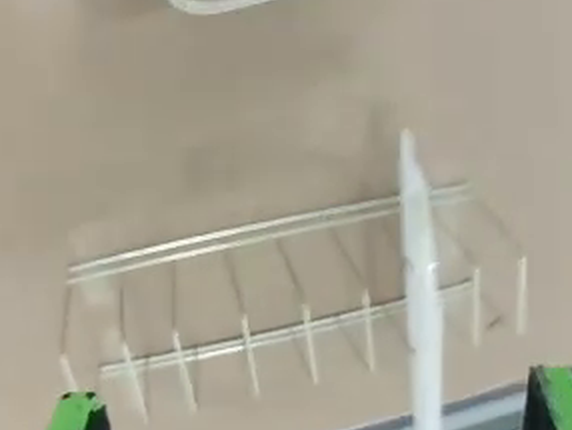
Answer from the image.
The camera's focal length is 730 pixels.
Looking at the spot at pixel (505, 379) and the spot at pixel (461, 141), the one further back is the spot at pixel (505, 379).
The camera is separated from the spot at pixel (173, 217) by 50.5 centimetres.
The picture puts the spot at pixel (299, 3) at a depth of 46.2 centimetres.
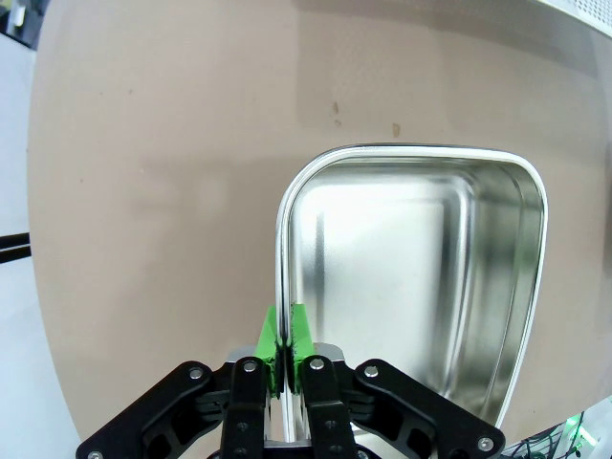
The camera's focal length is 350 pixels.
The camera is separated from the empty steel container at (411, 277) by 29.7 centimetres.
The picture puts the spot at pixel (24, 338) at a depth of 64.1 centimetres.
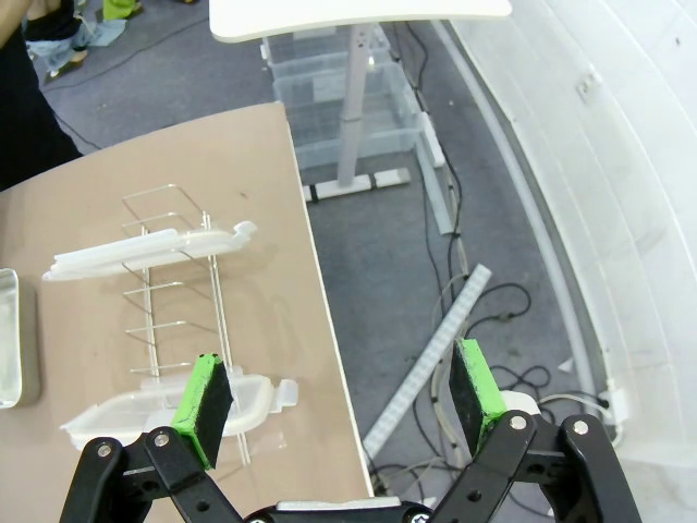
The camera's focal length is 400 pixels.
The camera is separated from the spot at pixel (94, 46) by 185.6 centimetres.
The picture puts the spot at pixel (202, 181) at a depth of 52.4 centimetres.
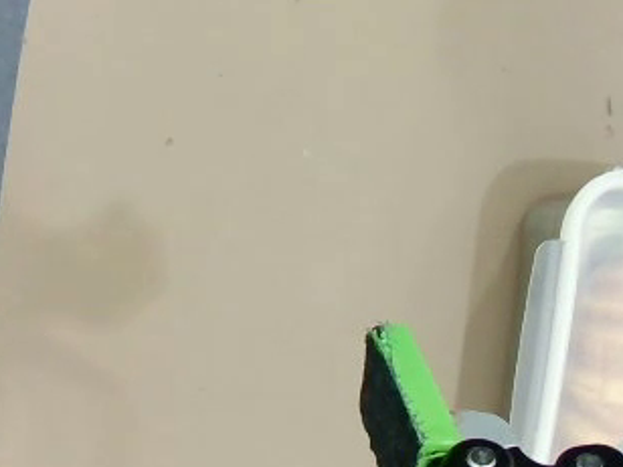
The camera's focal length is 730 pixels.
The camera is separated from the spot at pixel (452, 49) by 37.0 centimetres.
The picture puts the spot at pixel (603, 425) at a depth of 40.3 centimetres.
